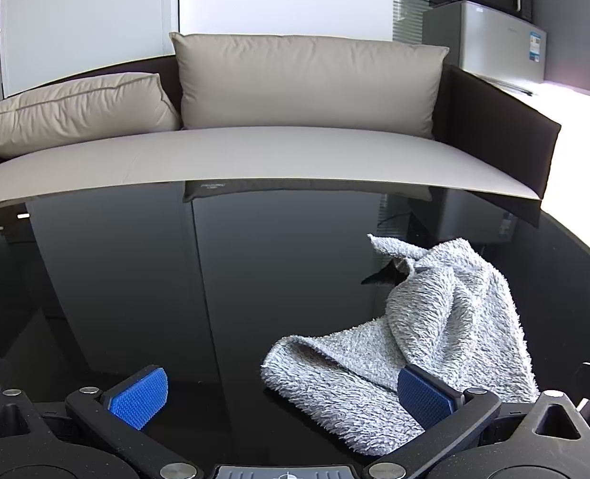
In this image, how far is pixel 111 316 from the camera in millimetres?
256

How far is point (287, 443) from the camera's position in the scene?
0.165 metres

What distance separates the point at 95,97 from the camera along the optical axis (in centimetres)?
100.8

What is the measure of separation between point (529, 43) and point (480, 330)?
5.294 feet

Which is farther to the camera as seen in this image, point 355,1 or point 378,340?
point 355,1

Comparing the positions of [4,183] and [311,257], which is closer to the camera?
[311,257]

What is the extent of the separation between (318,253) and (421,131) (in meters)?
1.062

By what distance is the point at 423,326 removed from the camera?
0.693ft

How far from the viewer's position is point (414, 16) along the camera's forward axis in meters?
1.543

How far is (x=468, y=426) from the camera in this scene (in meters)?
0.070

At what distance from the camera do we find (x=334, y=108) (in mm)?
1148

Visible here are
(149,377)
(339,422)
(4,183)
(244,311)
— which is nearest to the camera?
(149,377)

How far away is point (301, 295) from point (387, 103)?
41.70 inches

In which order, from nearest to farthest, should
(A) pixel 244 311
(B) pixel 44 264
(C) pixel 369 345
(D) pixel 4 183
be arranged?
(C) pixel 369 345 < (A) pixel 244 311 < (B) pixel 44 264 < (D) pixel 4 183

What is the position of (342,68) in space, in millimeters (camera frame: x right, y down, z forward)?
(161, -582, 1096)

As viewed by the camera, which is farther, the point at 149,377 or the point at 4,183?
the point at 4,183

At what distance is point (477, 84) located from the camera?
3.382 feet

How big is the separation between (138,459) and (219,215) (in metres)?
0.376

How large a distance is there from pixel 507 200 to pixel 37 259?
69.1 centimetres

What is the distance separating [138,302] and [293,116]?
1.014m

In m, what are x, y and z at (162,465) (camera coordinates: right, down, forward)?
(-0.026, 0.044, 0.056)

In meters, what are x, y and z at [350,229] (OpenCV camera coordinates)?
(0.061, -0.011, 0.389)

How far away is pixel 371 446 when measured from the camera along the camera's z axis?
6.20 inches
